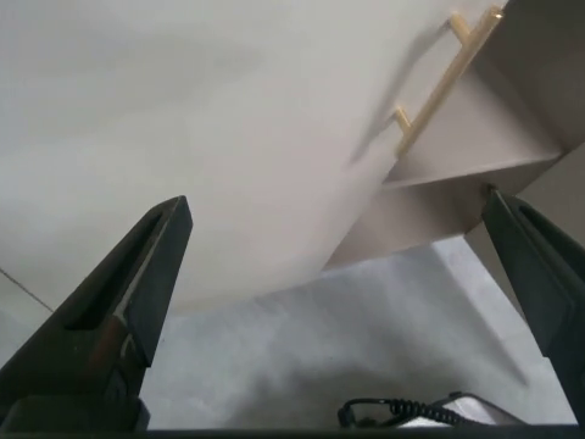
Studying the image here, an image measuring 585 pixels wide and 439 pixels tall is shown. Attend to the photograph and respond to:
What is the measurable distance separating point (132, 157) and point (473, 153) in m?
0.500

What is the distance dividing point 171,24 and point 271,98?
0.081 meters

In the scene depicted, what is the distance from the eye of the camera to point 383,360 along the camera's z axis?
799 mm

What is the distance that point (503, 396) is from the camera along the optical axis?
0.813m

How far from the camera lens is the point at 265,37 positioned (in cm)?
20.0

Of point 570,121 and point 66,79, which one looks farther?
point 570,121

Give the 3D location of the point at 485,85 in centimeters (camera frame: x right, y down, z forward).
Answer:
(33.2, -23.0, 66.8)

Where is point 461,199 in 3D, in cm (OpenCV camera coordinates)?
(36.4, -4.4, 84.2)

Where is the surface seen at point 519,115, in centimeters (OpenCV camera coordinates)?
(38.2, -17.6, 64.9)

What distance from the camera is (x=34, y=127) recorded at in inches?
7.80

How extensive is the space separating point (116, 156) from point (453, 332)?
824mm

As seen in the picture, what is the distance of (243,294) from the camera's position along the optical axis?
0.651 meters

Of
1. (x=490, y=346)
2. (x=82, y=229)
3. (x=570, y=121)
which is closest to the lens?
(x=82, y=229)

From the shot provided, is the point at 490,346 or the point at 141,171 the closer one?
the point at 141,171

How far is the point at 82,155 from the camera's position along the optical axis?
0.744 ft

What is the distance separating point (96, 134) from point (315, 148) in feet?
0.528

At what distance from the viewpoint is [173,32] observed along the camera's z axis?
17.7 centimetres

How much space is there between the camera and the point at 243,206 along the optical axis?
14.19 inches

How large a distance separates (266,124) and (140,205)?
11.3 centimetres

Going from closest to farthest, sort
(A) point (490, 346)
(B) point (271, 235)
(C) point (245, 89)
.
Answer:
(C) point (245, 89)
(B) point (271, 235)
(A) point (490, 346)

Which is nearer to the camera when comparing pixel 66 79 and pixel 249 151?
pixel 66 79

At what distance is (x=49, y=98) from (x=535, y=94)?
719 millimetres

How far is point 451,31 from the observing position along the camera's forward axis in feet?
0.840
